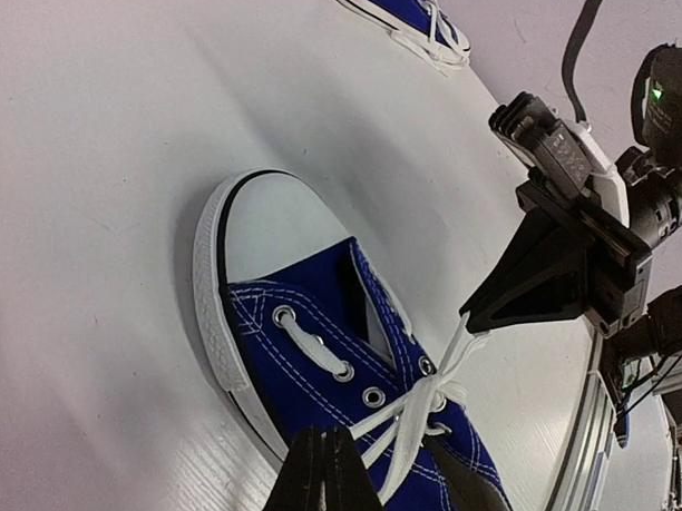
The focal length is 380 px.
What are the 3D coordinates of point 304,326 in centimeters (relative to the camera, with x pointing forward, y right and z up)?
(15.4, -1.5, -2.9)

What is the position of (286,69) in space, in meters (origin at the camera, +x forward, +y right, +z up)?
(0.279, -0.043, 0.150)

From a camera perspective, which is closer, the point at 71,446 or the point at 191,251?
the point at 71,446

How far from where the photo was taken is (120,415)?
12.9 cm

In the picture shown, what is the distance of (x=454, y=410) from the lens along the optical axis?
0.159 metres

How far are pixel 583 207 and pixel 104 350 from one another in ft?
0.838

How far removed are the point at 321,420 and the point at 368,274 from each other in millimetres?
68

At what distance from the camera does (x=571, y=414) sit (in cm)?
34.5

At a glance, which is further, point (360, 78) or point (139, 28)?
point (360, 78)

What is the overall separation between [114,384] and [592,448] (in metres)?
0.462

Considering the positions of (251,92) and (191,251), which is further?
(251,92)

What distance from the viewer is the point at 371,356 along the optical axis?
0.158 meters

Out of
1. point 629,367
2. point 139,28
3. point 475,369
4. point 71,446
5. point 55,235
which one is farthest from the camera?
point 629,367

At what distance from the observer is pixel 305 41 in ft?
1.025

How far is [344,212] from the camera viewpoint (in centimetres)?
25.2

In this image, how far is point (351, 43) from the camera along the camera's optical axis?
0.359 metres

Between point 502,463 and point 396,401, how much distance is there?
0.177 m

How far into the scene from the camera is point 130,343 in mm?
144

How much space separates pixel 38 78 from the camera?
0.152 meters

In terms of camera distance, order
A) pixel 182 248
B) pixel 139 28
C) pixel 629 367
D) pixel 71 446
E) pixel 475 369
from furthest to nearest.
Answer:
pixel 629 367 > pixel 475 369 > pixel 139 28 > pixel 182 248 > pixel 71 446

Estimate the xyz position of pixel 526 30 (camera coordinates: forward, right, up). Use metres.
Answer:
(0.518, 0.322, 0.381)

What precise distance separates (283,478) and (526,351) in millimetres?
324

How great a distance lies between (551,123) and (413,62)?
346mm
